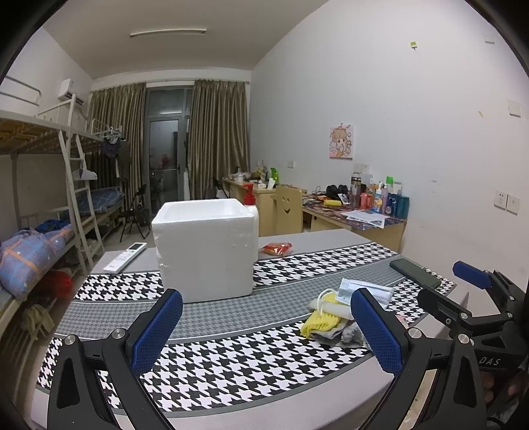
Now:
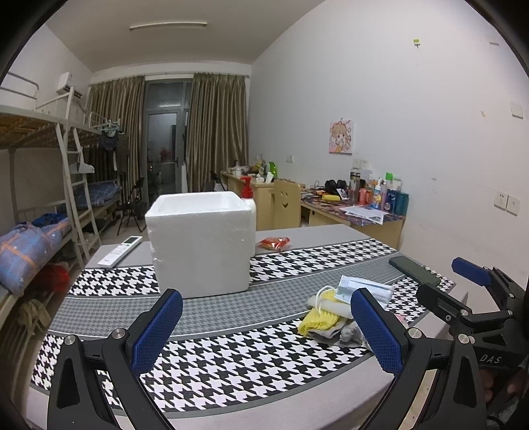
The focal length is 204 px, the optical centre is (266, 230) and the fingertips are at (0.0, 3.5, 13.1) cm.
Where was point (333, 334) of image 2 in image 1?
[334, 335]
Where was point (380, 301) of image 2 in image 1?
[380, 302]
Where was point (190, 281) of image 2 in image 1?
[195, 286]
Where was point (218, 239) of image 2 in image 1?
[222, 244]
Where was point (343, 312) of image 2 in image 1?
[344, 314]
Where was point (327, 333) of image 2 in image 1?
[329, 334]
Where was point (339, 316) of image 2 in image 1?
[340, 318]
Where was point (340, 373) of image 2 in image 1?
[341, 373]
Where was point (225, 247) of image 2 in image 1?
[229, 252]
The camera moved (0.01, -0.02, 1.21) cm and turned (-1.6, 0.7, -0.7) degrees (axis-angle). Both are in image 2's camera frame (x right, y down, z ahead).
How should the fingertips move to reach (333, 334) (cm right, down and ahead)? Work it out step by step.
In image 1: (334, 335)
Lens distortion: too large to triangulate
Depth ≈ 24.2 cm
Right of the camera ≈ 9.2 cm
Down from the camera ≈ 14.3 cm
Offset = (right, down, depth) − fingertips = (9.2, 14.3, 24.2) − (0.0, 3.5, 13.1) = (9.2, 10.8, 11.1) cm
Is that point where the fingertips would close? no
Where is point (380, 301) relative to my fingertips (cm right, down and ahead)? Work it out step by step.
In image 1: (380, 302)
Lens distortion: too large to triangulate
Depth ≈ 25.2 cm
Right of the camera ≈ 16.8 cm
Down from the camera ≈ 10.4 cm
Offset = (right, down, depth) − fingertips = (16.8, 10.4, 25.2) − (0.0, 3.5, 13.1) = (16.8, 6.9, 12.1) cm
Is that point where the fingertips would close? no
